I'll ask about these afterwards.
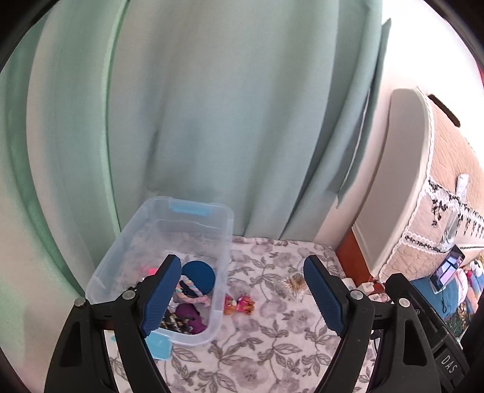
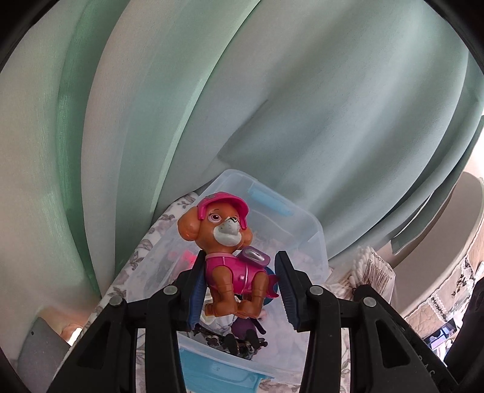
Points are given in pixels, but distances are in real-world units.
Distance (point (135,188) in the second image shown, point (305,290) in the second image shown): 34 centimeters
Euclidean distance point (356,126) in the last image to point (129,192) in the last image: 43 centimeters
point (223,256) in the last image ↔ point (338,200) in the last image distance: 36 centimeters
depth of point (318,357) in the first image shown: 27 centimeters
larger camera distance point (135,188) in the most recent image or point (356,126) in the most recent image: point (135,188) in the most recent image
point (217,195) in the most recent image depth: 11 centimeters
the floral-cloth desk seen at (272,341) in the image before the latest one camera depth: 30 centimeters
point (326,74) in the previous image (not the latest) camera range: 26 centimeters
